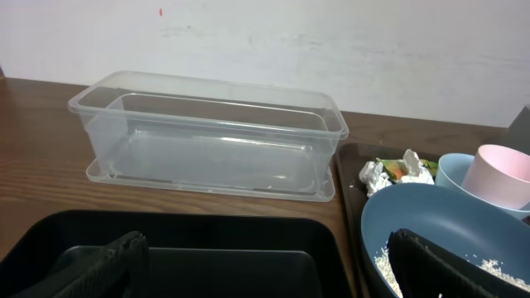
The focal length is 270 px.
Looking at the wrist feed, should the fingers be moved up or down to point at the black tray at (221,256)?

down

What's the range from the camera to the pink cup at (498,176) (inches)? A rough figure will do.

12

Along the gripper's pointing direction, how far is the fingertip plane from the light blue bowl at (455,162) (inches)? A rough figure will do.

11

Give me the side offset to the black tray at (221,256), measured from the fingertips. [inches] A rough figure will do. Positive means right.

-2

